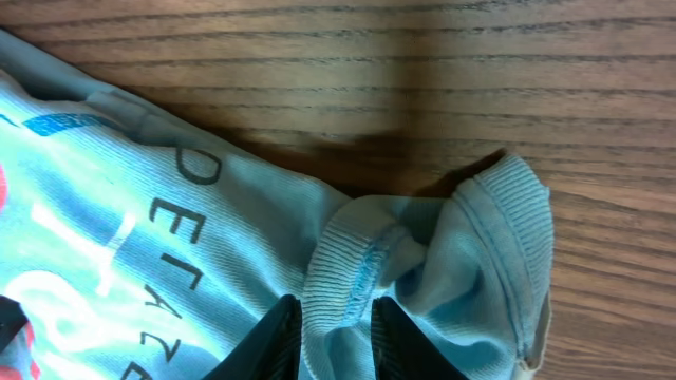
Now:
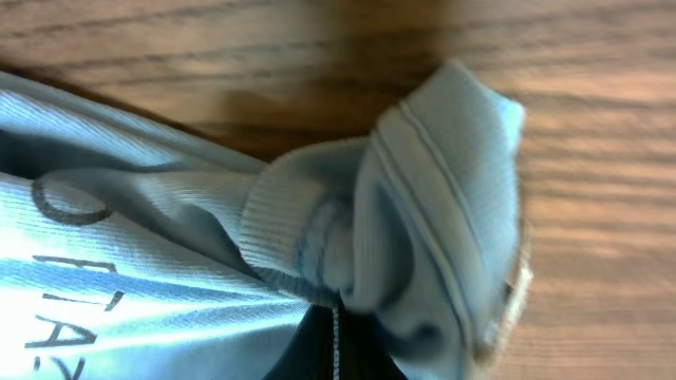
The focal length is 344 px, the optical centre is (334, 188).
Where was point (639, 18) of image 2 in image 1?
[633, 155]
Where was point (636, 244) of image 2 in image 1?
[632, 314]
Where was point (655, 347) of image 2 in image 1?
out of view
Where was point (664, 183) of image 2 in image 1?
[654, 269]
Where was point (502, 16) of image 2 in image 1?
[542, 141]
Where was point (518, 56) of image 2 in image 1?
[550, 167]
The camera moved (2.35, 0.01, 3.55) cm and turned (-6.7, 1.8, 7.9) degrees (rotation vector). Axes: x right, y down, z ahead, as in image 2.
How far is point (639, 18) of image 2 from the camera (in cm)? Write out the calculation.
Match in image 1: (633, 155)
Lens distortion: small
Corrected for the turn = (633, 155) rotated by (6.7, -1.8, -7.9) degrees = (612, 75)
Shift in y = 75 - 18 = 57 px
Pixels from centre = 75 - 188 = -113 px
Depth = (focal length * move down - pixels from centre * move ahead) / shift = (344 * 0.01 - (-113) * 3.55) / 57 = (3.44 - (-401.15)) / 57 = 404.59 / 57 = 7.1 cm
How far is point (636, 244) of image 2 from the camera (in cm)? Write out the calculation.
Match in image 1: (632, 314)
Lens distortion: small
Corrected for the turn = (632, 314) rotated by (6.7, -1.8, -7.9) degrees = (617, 229)
Shift in x = 617 - 636 = -19 px
Pixels from centre = 617 - 334 = 283 px
Depth = (focal length * move right - pixels from centre * move ahead) / shift = (344 * 2.35 - 283 * 3.55) / (-19) = (808.4 - 1004.65) / (-19) = -196.25 / (-19) = 10.3 cm
